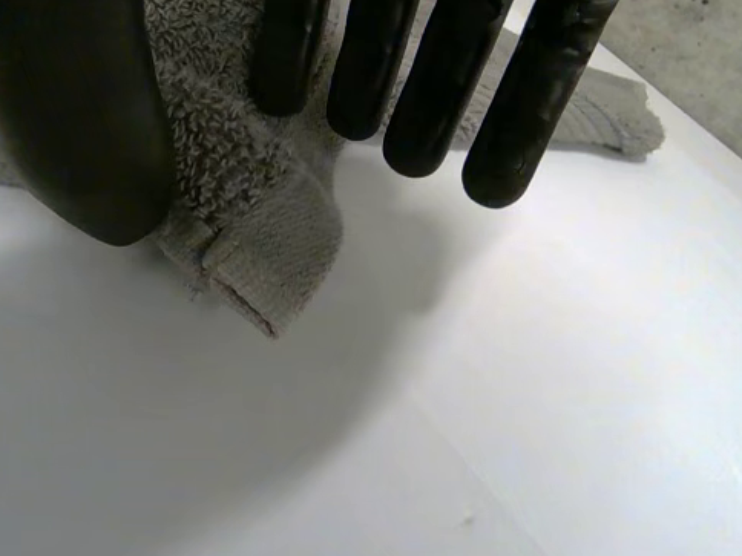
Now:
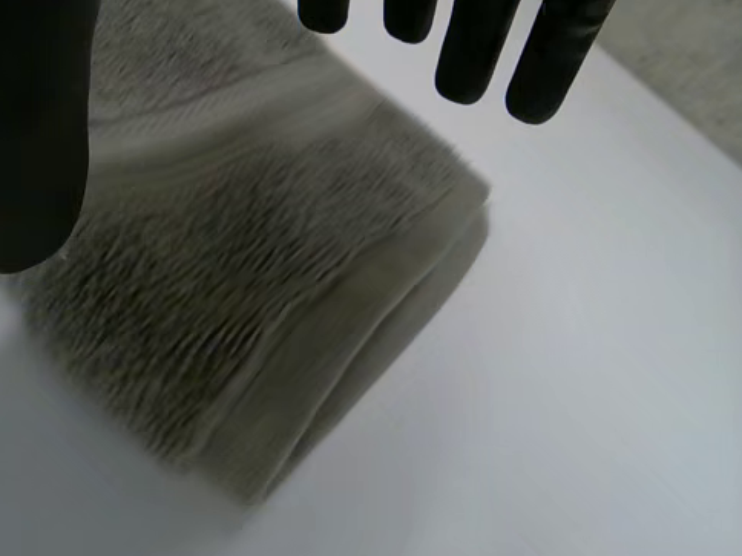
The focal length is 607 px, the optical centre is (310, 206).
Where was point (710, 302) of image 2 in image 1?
out of view
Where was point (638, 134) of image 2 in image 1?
out of view
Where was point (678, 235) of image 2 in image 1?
out of view
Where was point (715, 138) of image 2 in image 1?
out of view
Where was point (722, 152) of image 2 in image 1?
out of view
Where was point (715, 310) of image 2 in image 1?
out of view
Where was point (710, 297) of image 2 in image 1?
out of view
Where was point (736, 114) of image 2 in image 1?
out of view
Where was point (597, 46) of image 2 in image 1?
out of view
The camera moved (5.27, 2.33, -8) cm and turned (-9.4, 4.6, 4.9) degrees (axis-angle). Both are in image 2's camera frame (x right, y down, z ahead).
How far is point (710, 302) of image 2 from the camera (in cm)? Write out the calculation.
In image 1: out of view, so can't triangulate
Depth by eye ≈ 37.1 cm
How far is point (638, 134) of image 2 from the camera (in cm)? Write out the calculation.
In image 1: out of view, so can't triangulate
Depth by eye ≈ 49.7 cm
